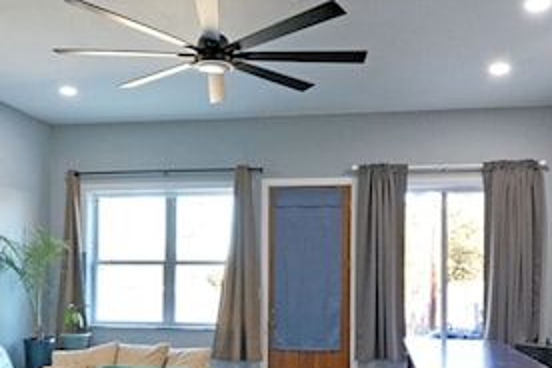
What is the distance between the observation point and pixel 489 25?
12.7ft

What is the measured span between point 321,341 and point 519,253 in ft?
6.89

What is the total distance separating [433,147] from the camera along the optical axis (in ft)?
19.1

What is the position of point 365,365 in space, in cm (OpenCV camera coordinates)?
(90, 183, 563)

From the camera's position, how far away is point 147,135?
6406 millimetres

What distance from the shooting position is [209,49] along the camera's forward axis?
3100mm

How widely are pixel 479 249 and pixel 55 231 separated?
4502 mm

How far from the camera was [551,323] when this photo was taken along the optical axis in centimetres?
541

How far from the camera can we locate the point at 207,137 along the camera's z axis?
20.6 ft

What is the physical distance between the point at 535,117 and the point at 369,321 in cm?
256

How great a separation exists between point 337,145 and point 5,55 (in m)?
3.09

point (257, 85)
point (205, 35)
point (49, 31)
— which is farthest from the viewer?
point (257, 85)

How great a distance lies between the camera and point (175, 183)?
6280mm

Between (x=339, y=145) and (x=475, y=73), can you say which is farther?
(x=339, y=145)

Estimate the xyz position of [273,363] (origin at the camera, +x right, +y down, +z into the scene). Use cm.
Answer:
(-3, 187, 585)

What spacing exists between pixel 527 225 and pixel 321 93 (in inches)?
90.6

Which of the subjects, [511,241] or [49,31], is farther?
[511,241]

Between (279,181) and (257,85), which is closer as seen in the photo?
(257,85)

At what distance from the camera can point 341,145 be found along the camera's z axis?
19.7 feet

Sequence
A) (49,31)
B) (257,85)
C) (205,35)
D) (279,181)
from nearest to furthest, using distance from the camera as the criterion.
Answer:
(205,35)
(49,31)
(257,85)
(279,181)

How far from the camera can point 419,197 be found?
5886 mm

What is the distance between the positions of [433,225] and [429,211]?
0.15 metres

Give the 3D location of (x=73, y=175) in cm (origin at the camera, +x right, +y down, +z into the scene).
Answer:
(-218, -7, 635)
